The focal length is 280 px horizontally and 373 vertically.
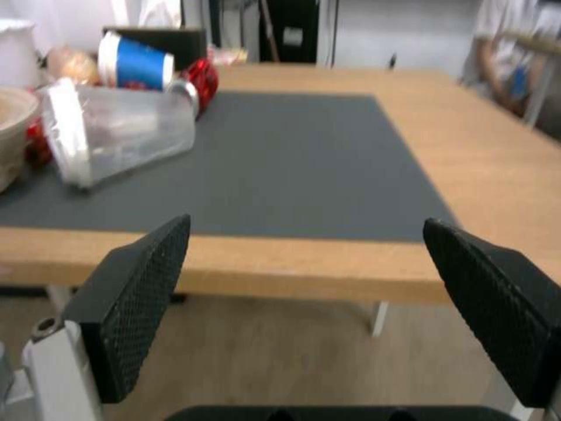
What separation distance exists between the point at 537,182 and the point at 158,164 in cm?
45.6

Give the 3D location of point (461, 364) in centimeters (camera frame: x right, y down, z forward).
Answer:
(64.8, 41.2, 101.2)

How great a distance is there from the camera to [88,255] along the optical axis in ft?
0.790

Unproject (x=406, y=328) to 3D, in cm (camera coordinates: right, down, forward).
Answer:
(49.3, 34.6, 112.0)

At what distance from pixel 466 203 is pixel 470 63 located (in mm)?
1844

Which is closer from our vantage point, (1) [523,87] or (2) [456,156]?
(2) [456,156]

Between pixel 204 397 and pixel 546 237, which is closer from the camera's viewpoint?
pixel 546 237

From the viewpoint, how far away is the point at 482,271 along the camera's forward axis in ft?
0.290

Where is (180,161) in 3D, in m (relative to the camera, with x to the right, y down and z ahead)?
(-0.130, -0.049, 0.364)

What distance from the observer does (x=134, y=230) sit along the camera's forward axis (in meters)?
0.265

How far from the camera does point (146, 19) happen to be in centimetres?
70.2

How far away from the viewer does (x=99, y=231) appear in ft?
0.867

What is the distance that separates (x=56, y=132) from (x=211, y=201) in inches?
6.53

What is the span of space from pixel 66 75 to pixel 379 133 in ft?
1.859

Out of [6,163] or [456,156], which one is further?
[456,156]

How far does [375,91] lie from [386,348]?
755mm

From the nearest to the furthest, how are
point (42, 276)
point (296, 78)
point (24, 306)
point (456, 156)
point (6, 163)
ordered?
1. point (42, 276)
2. point (6, 163)
3. point (456, 156)
4. point (296, 78)
5. point (24, 306)

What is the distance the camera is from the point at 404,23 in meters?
2.599

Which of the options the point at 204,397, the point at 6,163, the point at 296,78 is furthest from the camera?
the point at 204,397

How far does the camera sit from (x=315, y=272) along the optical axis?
0.228 m

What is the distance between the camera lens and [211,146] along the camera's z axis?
39.8cm

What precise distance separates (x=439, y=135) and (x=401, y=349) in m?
0.810

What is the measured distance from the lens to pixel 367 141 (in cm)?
41.1
